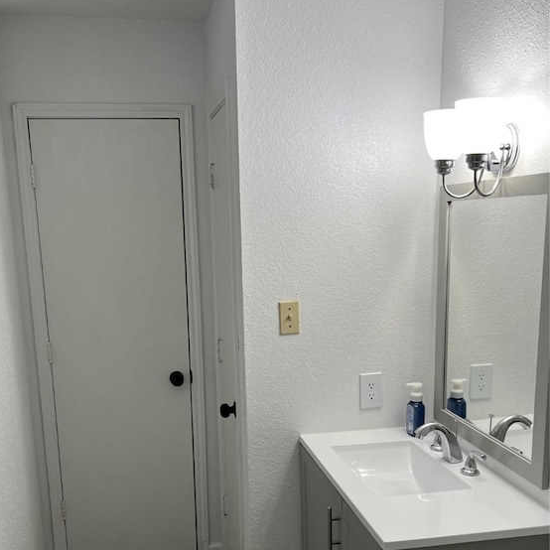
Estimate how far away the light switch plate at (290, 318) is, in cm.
230.1
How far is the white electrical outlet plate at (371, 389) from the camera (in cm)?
239.8
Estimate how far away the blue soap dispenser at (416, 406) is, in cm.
232.2
